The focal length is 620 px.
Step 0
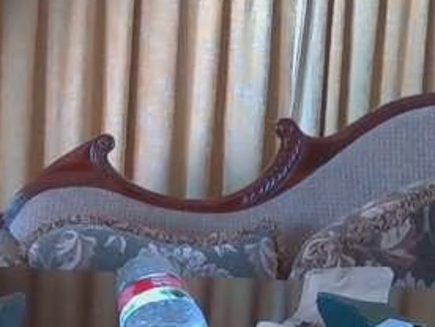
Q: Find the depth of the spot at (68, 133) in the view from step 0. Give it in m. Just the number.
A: 2.38
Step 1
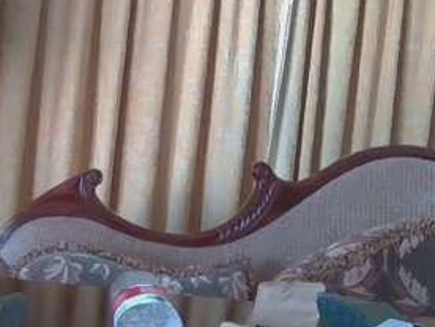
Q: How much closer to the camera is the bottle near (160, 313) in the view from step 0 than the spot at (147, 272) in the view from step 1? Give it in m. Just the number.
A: 1.33
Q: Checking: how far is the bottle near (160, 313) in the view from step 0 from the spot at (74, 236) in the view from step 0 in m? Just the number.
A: 1.17
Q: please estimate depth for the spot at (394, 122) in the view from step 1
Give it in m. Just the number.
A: 2.77
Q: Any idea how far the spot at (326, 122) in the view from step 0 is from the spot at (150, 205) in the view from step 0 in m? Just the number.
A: 0.96
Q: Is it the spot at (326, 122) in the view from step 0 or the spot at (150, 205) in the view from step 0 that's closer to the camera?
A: spot at (150, 205) in the view from step 0
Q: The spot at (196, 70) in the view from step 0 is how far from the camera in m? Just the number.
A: 2.41
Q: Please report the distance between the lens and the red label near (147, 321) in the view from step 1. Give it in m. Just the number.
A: 0.62
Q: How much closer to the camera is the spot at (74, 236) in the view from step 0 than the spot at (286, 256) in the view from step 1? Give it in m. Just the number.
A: 0.42
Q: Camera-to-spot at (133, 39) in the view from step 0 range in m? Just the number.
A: 2.37
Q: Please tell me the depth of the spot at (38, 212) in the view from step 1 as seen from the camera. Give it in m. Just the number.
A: 1.95
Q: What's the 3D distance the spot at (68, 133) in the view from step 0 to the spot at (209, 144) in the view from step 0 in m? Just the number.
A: 0.55
